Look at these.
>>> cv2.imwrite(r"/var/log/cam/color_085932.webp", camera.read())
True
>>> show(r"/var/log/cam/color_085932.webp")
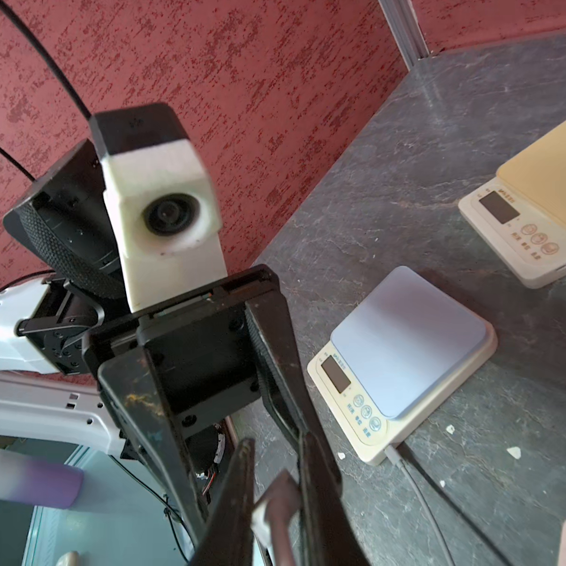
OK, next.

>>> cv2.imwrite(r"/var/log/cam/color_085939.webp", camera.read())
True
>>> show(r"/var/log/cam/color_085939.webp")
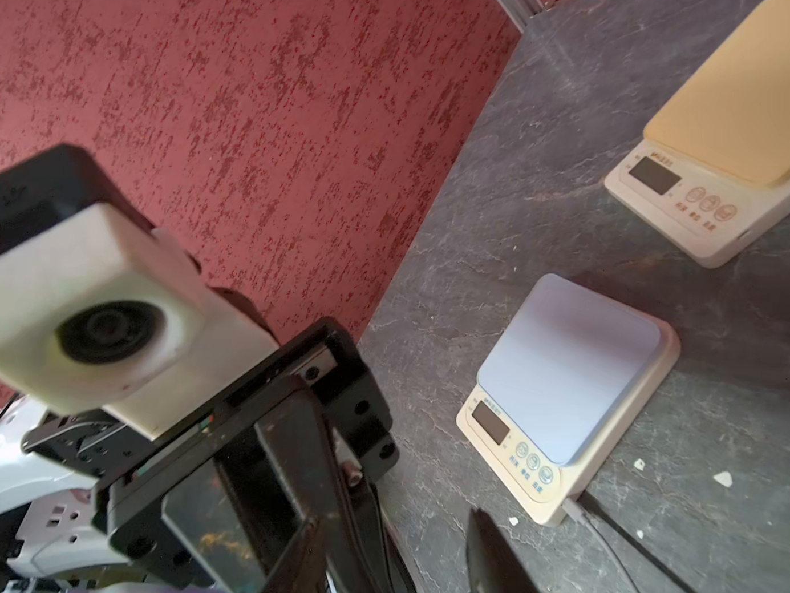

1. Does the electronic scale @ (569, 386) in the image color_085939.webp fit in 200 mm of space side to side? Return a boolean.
true
